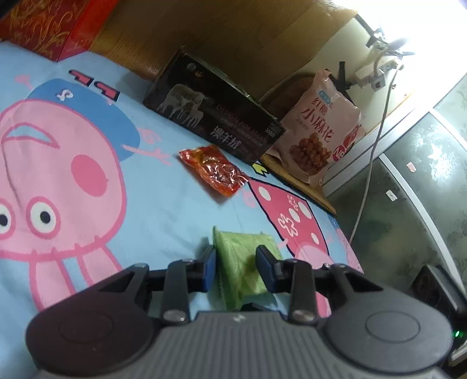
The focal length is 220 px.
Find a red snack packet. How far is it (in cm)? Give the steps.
Location: (222, 175)
Edge pixels: (194, 149), (239, 188)
Apparent size = sqrt((239 - 194)^2 + (188 - 149)^2) = 60 px
Actual size ≈ 6.8 cm
Distance = focal length * actual size / apparent size = 220 * 6.8 / 60 = 24.9 cm
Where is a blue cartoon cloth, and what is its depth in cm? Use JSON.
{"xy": [98, 194], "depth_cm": 12.1}
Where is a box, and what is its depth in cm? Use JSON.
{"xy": [193, 94], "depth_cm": 24.3}
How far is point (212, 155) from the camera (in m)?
0.254
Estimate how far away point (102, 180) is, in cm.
12.9
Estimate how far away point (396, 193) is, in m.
0.537
